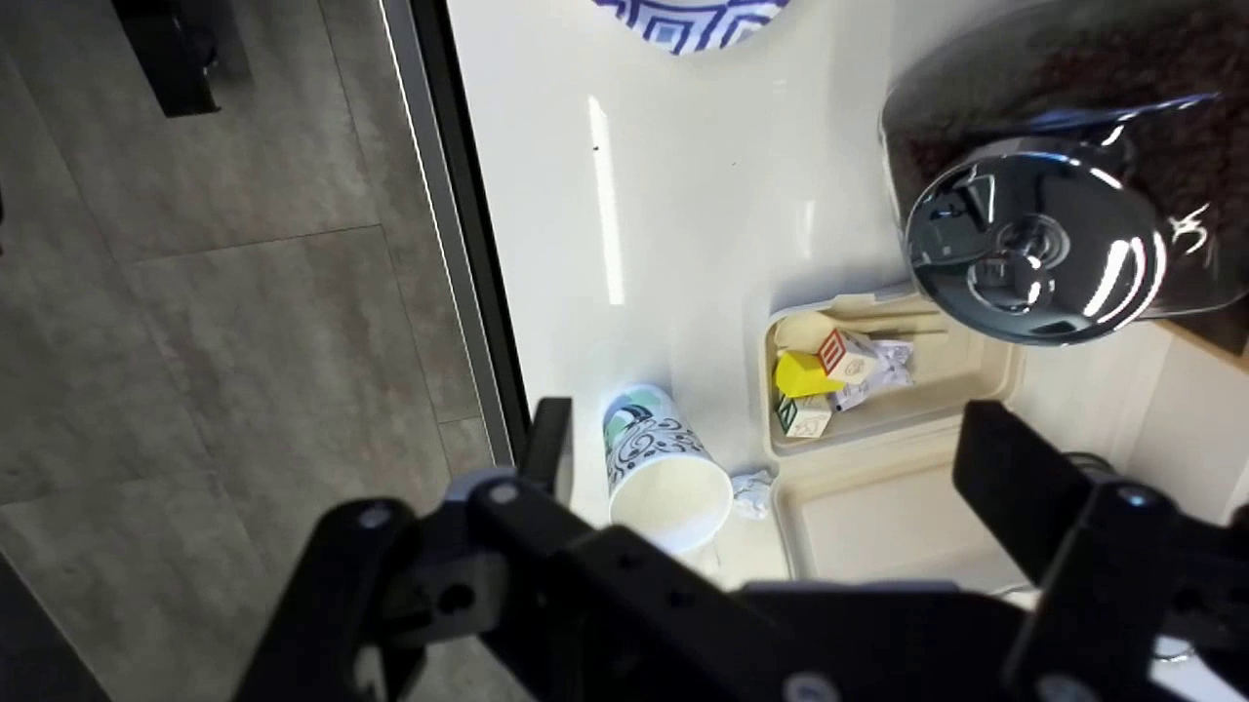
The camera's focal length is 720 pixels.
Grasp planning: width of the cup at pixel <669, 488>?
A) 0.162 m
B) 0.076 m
B)
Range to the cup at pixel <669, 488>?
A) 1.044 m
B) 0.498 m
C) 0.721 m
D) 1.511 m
B)
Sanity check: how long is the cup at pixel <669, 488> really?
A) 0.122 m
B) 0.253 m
A)
